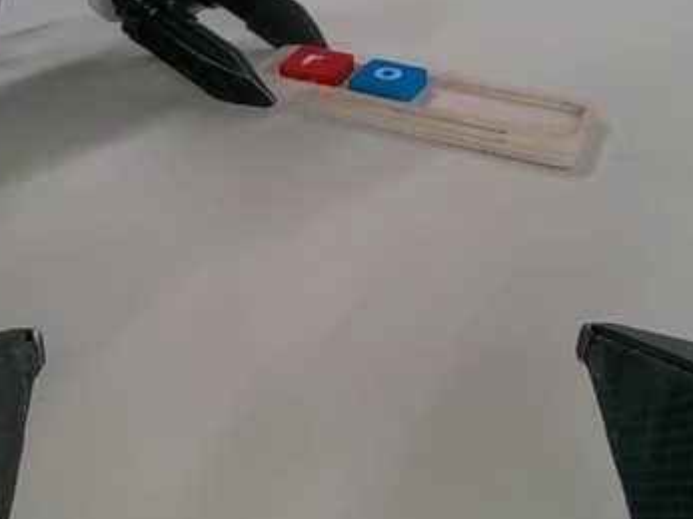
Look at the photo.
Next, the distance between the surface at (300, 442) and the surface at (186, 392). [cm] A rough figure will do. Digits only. 4
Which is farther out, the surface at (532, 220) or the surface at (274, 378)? surface at (532, 220)
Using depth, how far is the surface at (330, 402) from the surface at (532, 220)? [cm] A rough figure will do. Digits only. 13
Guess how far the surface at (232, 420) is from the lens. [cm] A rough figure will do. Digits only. 23
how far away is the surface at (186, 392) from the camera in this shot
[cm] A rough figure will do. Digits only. 24
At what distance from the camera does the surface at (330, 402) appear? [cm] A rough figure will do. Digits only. 23
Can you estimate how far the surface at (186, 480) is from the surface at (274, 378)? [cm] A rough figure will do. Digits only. 4
